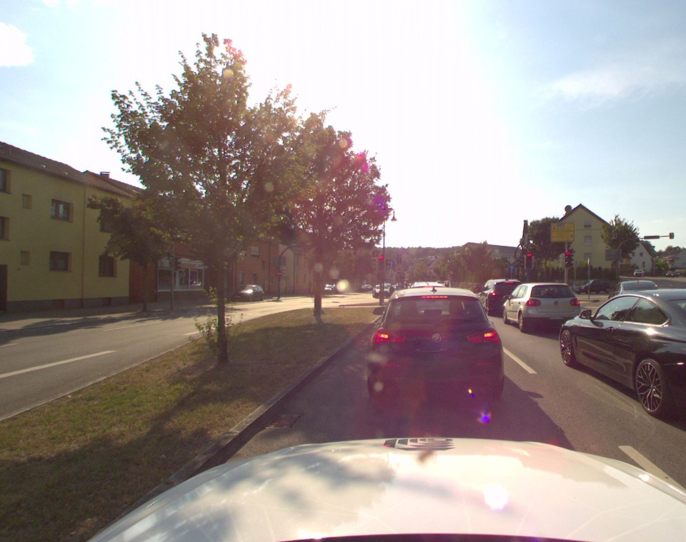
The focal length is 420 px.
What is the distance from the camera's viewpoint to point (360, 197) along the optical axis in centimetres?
1582

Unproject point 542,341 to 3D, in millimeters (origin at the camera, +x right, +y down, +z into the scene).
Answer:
(5023, 1743, 9765)

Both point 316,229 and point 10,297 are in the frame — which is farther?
point 10,297

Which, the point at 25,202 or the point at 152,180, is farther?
the point at 25,202

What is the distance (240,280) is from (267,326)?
35.0 meters

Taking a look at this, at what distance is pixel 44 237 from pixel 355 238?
17.7 m

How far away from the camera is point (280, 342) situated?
410 inches

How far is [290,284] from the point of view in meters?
63.8

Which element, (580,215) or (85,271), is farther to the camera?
(580,215)

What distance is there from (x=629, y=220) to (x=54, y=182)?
5881cm

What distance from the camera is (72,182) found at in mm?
26444

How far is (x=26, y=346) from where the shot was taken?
1241 centimetres

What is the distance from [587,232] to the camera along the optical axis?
62.3 meters

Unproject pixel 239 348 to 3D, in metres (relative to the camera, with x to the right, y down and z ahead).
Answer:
(-2.05, 1.62, 9.31)

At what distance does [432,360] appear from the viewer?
15.5 feet

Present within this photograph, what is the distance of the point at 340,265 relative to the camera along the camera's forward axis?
77650 mm

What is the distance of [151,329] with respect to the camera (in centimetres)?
1605

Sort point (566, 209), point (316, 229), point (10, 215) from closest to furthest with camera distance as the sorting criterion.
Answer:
point (316, 229)
point (10, 215)
point (566, 209)

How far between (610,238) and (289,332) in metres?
54.9

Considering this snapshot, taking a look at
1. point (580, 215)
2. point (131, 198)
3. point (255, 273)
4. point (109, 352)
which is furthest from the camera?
point (580, 215)

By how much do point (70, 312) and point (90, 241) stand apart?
5.32 m

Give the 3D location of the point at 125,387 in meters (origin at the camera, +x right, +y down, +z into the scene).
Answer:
(-2.84, 1.57, 6.26)

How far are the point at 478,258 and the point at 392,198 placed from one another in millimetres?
45080
